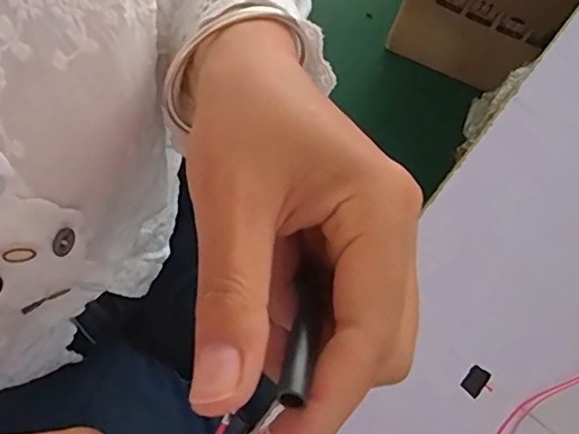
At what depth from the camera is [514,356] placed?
358 mm

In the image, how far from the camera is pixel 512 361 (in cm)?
35.5

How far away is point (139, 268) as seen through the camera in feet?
1.51

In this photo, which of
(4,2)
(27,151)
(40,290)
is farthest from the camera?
(40,290)

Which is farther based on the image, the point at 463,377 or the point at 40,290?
the point at 463,377

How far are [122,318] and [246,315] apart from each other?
346 mm

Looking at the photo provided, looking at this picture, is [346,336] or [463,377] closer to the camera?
[346,336]

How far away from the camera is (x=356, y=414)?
33.5 centimetres

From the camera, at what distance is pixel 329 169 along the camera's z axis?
17.6 cm

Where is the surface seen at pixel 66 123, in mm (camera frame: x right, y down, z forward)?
(-84, -35, 214)

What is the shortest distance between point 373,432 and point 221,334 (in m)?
0.21

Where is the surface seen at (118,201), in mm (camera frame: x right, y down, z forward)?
(-78, -7, 261)

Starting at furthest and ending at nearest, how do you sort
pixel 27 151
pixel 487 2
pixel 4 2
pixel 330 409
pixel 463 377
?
pixel 487 2, pixel 463 377, pixel 27 151, pixel 4 2, pixel 330 409

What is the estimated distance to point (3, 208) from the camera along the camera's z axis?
21.4cm

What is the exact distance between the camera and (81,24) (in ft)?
0.66

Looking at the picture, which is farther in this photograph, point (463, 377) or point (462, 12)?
point (462, 12)

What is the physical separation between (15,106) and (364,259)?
0.13 metres

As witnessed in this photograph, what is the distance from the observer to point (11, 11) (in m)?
0.19

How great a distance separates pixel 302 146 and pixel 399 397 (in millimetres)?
211

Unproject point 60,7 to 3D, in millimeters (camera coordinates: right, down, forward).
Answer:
(-78, -71, 193)

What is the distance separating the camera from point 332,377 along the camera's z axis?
0.15m

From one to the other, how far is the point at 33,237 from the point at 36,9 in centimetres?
8.8
